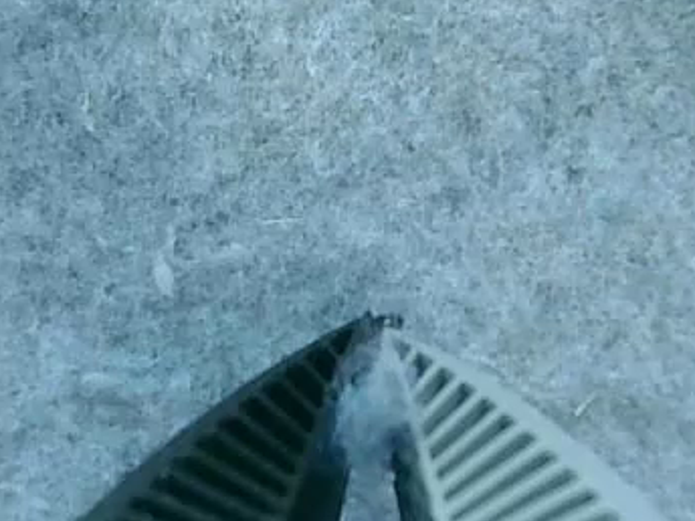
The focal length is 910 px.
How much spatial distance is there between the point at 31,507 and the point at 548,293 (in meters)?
0.087

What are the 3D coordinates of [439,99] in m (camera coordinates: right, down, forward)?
(0.013, -0.023, 0.130)

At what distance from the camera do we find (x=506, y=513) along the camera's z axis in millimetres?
89

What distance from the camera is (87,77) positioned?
0.147 metres

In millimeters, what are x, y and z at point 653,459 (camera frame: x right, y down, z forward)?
(40, 26, 120)

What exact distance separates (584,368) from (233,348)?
5.2cm

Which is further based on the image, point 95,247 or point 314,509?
point 95,247

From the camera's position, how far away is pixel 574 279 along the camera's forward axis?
124mm

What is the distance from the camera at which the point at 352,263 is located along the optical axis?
0.133 metres

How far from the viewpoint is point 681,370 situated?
119 millimetres

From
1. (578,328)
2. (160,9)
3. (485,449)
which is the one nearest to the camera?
(485,449)

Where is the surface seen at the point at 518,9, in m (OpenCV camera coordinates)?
(0.024, -0.036, 0.127)

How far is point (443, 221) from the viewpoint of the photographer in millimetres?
130

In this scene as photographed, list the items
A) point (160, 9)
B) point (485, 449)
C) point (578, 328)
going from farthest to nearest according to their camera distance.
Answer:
point (160, 9), point (578, 328), point (485, 449)

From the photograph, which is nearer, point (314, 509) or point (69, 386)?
point (314, 509)

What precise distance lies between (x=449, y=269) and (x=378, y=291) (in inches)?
0.43

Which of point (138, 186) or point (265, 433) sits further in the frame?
point (138, 186)

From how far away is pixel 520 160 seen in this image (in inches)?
4.98

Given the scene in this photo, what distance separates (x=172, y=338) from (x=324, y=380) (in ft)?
0.119

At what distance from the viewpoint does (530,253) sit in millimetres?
126

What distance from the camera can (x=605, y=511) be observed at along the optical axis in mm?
86

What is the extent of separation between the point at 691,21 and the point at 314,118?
5.5cm

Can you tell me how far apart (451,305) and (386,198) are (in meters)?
0.018
